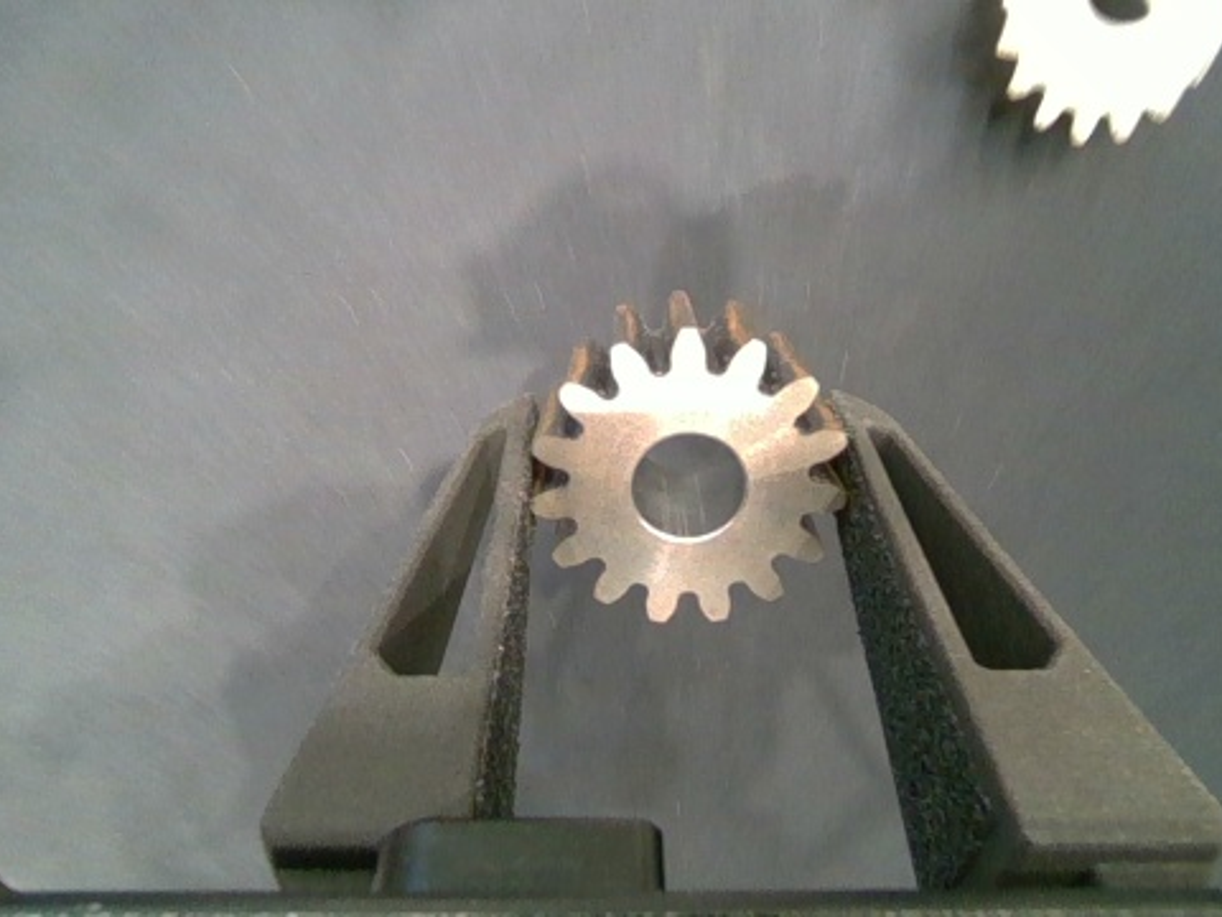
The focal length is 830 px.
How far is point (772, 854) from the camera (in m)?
0.22
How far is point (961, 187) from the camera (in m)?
0.18
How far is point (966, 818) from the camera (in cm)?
7.1
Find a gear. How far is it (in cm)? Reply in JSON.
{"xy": [1113, 67], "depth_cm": 15.4}
